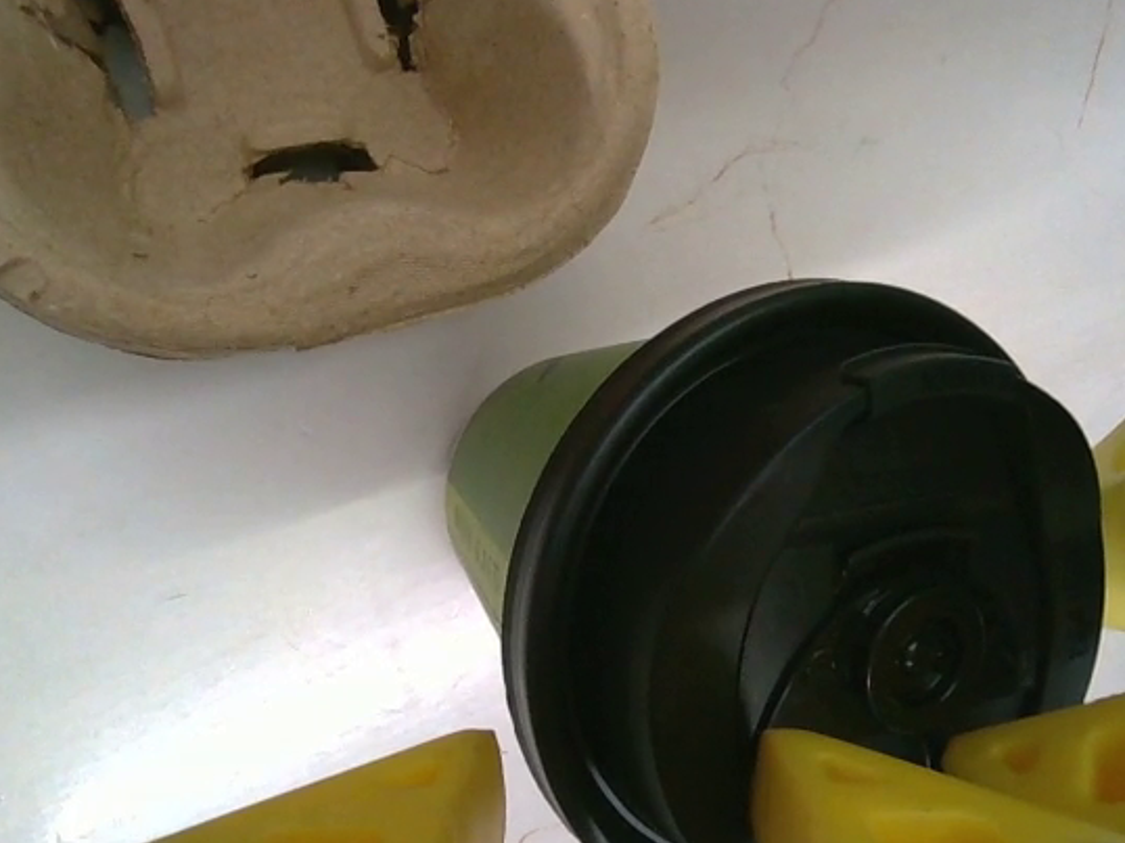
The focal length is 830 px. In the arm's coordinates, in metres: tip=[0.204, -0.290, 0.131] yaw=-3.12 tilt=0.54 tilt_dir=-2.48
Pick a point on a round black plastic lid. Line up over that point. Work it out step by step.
Round black plastic lid: at (816, 513)
Where the gripper would land: (629, 771)
Error right in the image ≈ 0.020 m
Error up in the image ≈ 0.030 m
Image right, in the arm's axes = (cos(yaw), sin(yaw)) = (cos(-3.12), sin(-3.12)) = (-1.000, -0.022)
Image up, in the arm's axes = (-sin(yaw), cos(yaw)) = (0.022, -1.000)
Move = error right · image right + error up · image up = 0.020 · (-1.000, -0.022) + 0.030 · (0.022, -1.000) = (-0.019, -0.030) m
Goal = tip + move = (0.204, -0.290) + (-0.019, -0.030) = (0.185, -0.320) m
Distance to move = √((-0.019)² + (-0.030)²) = 0.036 m
Lined up to begin with (within 0.02 m)? 0.036 ≥ 0.02, so no
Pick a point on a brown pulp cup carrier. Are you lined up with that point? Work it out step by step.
Brown pulp cup carrier: at (208, 157)
Where the gripper would land: (629, 771)
Error right in the image ≈ -0.039 m
Error up in the image ≈ 0.083 m
Image right, in the arm's axes = (cos(yaw), sin(yaw)) = (cos(-3.12), sin(-3.12)) = (-1.000, -0.022)
Image up, in the arm's axes = (-sin(yaw), cos(yaw)) = (0.022, -1.000)
Move = error right · image right + error up · image up = -0.039 · (-1.000, -0.022) + 0.083 · (0.022, -1.000) = (0.041, -0.082) m
Goal = tip + move = (0.204, -0.290) + (0.041, -0.082) = (0.245, -0.372) m
Distance to move = √(0.041² + (-0.082)²) = 0.092 m
Lined up (within 0.02 m)? 0.092 ≥ 0.02, so no
